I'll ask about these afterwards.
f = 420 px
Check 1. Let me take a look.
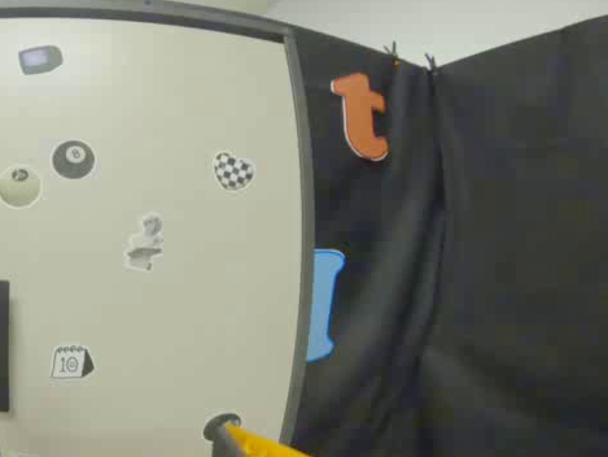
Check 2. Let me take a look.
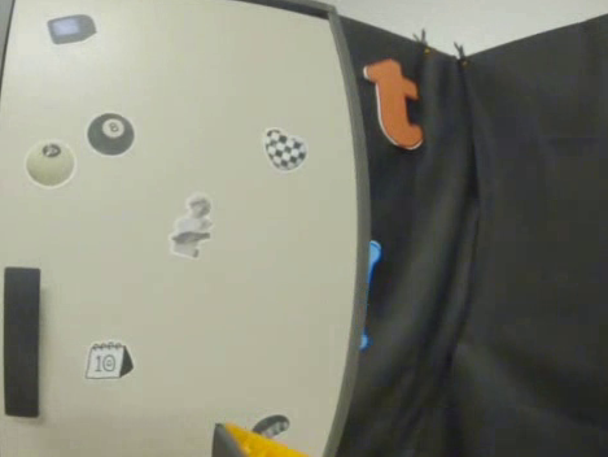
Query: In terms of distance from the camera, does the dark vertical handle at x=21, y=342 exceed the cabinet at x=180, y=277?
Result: No
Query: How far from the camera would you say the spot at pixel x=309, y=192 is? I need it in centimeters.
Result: 41.3 cm
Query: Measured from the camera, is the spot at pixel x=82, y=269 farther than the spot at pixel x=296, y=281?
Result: No
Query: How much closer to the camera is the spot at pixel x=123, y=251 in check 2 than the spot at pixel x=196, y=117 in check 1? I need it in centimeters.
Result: 10.1 cm
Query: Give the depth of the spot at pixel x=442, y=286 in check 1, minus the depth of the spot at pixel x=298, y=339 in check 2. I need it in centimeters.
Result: 78.2 cm
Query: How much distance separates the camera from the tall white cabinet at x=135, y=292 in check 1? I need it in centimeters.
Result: 37.0 cm
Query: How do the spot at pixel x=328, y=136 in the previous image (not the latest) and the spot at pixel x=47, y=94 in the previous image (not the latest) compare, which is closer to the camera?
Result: The spot at pixel x=47, y=94 in the previous image (not the latest)
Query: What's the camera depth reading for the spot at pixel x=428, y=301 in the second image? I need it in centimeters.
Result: 105.3 cm
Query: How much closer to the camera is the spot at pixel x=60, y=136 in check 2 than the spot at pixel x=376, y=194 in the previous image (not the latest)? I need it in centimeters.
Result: 82.8 cm
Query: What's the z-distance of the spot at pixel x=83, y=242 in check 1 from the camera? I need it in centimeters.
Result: 34.8 cm
